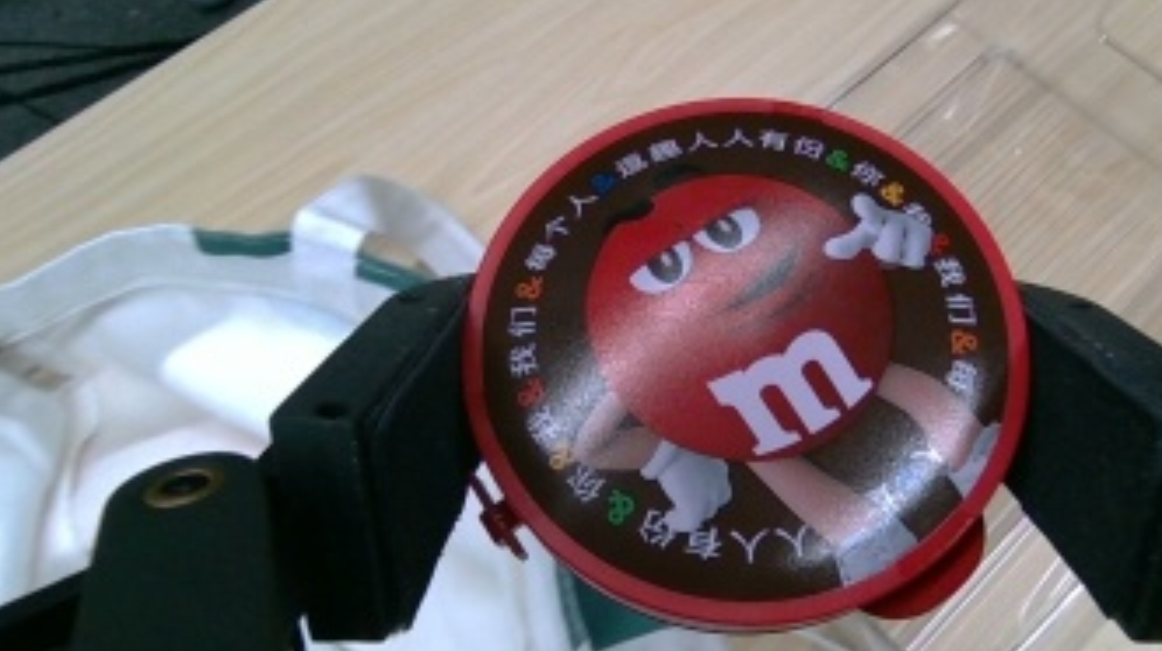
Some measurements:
> How much is the width of the round red candy tin?
66 mm.
> Give me the depth of the round red candy tin.
88 mm.
